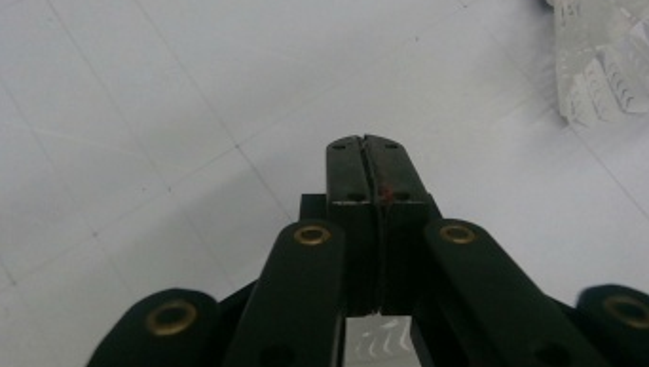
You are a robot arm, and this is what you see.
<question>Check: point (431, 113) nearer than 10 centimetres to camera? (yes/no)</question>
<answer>no</answer>
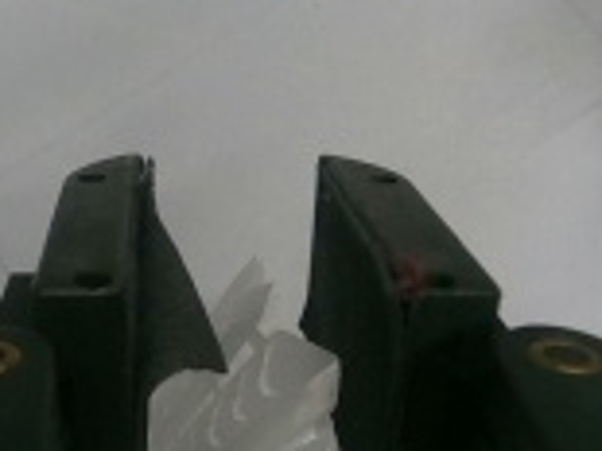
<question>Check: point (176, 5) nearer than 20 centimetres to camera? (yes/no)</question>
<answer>yes</answer>
